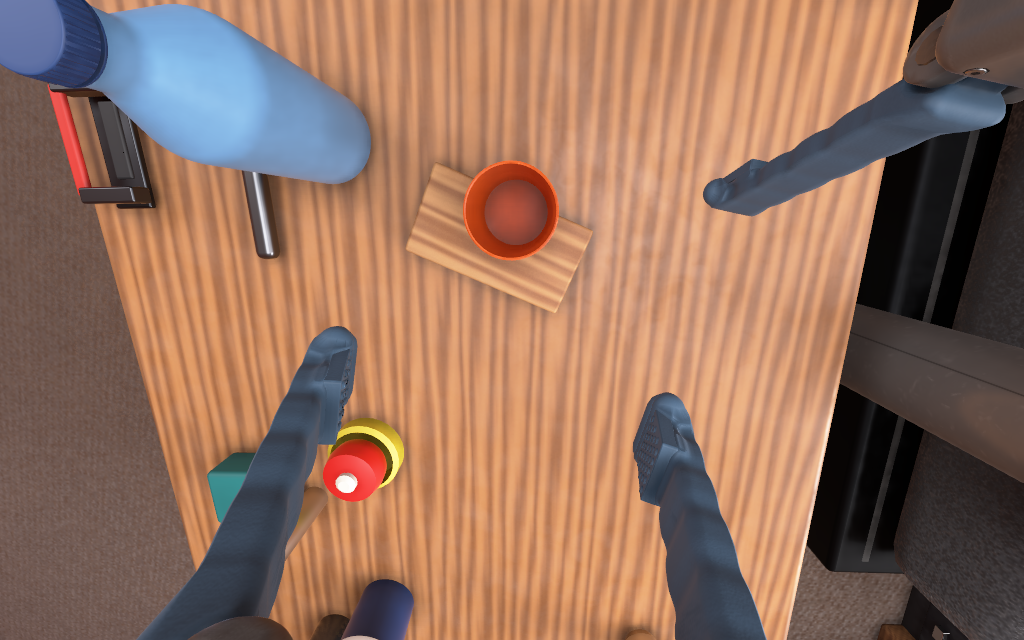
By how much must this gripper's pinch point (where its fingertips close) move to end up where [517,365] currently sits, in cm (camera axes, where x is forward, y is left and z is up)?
(39.8, -1.3, -3.4)

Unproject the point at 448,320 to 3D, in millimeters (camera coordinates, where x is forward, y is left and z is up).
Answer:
(560, 90, -1)

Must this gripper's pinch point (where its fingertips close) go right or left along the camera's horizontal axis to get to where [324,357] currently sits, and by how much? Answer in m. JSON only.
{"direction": "left", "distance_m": 0.064}

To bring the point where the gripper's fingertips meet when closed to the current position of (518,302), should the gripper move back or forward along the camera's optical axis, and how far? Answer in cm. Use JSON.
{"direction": "forward", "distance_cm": 37.4}

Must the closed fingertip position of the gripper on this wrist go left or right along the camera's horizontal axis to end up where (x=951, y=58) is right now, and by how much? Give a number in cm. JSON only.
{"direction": "right", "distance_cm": 10.9}

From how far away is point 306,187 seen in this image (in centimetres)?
52.3

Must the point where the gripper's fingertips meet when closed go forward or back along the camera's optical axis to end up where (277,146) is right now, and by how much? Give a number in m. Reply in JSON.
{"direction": "forward", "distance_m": 0.165}

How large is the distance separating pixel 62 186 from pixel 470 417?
5.370 feet

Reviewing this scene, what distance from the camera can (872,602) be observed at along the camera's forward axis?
59.52 inches

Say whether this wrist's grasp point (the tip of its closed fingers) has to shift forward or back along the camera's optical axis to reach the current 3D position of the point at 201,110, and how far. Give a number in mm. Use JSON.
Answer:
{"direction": "forward", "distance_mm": 101}

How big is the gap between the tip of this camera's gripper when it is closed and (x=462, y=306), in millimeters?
389

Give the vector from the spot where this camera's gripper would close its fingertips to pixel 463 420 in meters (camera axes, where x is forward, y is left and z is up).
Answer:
(0.425, 0.069, -0.121)

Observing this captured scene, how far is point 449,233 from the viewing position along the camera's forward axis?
51.3 cm

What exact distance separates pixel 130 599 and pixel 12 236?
1539 millimetres

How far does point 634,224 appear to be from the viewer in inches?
20.23

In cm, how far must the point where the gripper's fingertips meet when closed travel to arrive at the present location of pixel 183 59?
30.3

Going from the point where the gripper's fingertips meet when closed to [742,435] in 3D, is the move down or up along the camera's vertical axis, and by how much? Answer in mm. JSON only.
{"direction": "down", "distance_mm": 139}

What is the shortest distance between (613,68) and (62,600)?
288.2cm

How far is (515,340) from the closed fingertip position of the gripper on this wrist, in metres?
0.389

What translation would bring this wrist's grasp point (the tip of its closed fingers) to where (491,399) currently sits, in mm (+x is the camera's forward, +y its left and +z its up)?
(414, 26, -87)
